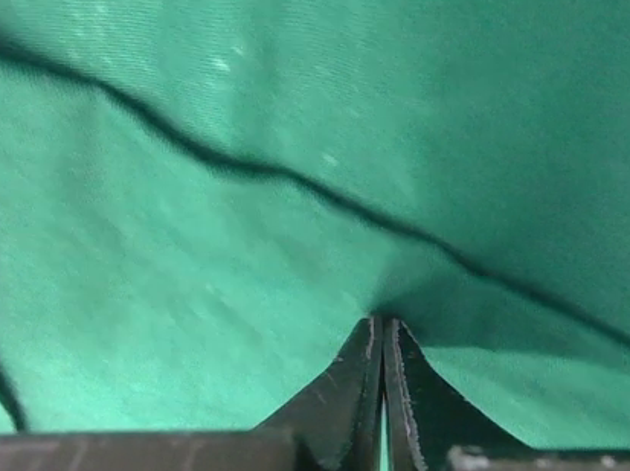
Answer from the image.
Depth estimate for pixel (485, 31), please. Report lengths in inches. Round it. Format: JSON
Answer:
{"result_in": 3}
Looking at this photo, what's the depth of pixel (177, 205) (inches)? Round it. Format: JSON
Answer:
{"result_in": 5}
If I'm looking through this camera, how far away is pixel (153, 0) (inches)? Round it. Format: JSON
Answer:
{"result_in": 4}
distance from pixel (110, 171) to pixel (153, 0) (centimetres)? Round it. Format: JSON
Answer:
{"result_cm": 4}
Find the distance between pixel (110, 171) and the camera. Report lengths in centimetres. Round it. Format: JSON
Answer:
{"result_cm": 14}
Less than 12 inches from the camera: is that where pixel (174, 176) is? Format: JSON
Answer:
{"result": true}
